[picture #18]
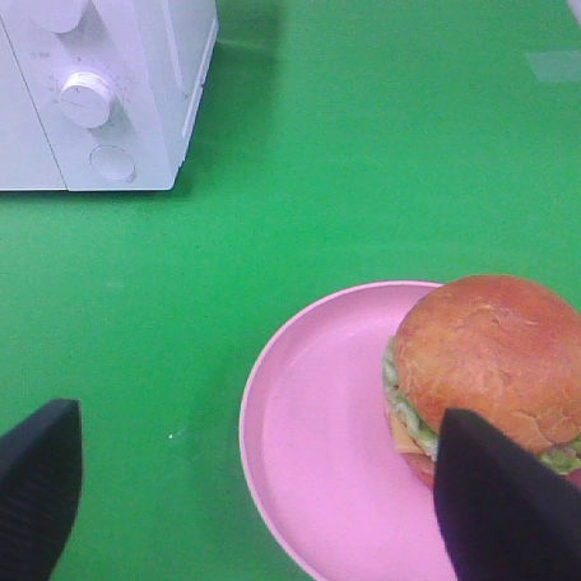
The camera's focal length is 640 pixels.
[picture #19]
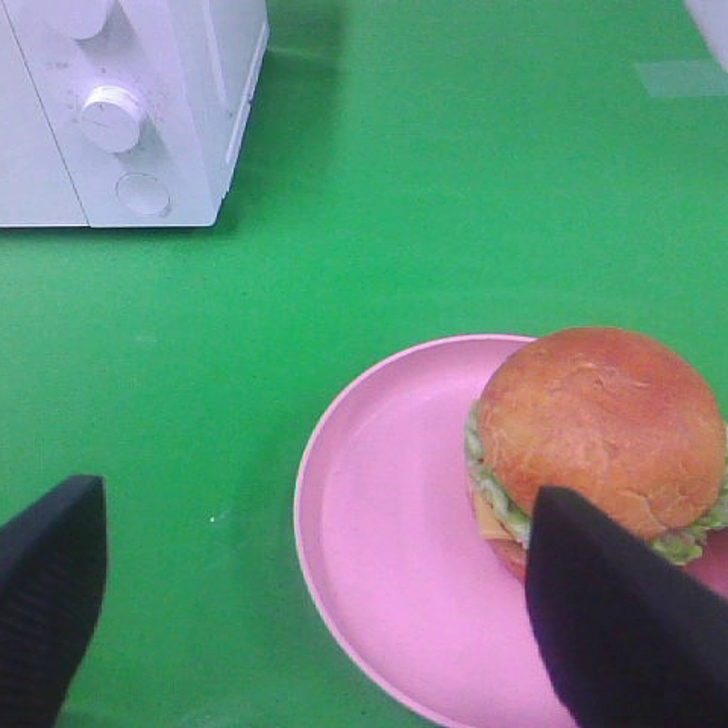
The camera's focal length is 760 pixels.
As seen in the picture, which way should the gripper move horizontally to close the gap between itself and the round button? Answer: left
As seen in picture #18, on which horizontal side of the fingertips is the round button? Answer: left
